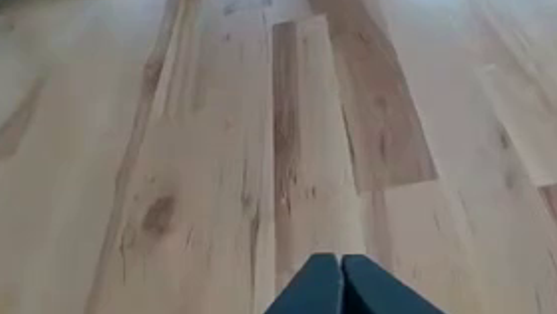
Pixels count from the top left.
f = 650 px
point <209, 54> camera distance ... 0.51 meters
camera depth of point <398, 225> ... 0.32 meters
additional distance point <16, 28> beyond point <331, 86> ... 0.21 meters
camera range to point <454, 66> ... 0.42 meters
